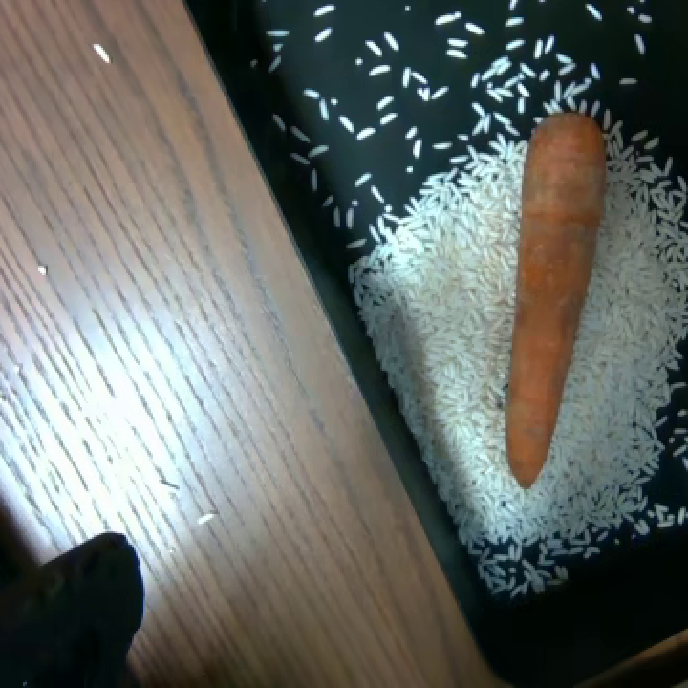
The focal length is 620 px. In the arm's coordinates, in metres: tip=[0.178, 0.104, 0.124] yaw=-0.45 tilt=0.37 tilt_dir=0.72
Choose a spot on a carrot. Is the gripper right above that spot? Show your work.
Carrot: pixel (566, 161)
Spot straight below the gripper: (368, 399)
Gap right in the picture ≈ 0.063 m
Gap up in the picture ≈ 0.081 m
Picture right, in the arm's axes = (cos(yaw), sin(yaw)) = (cos(-0.45), sin(-0.45)) = (0.900, -0.435)
Picture up, in the arm's axes = (-sin(yaw), cos(yaw)) = (0.435, 0.900)
Move = gap right × picture right + gap up × picture up = 0.063 × (0.900, -0.435) + 0.081 × (0.435, 0.900) = (0.092, 0.045) m
New position = tip + move = (0.178, 0.104) + (0.092, 0.045) = (0.270, 0.149) m
Length of the move = √(0.092² + 0.045²) = 0.102 m
Lined up (within 0.02 m)? 0.102 ≥ 0.02, so no
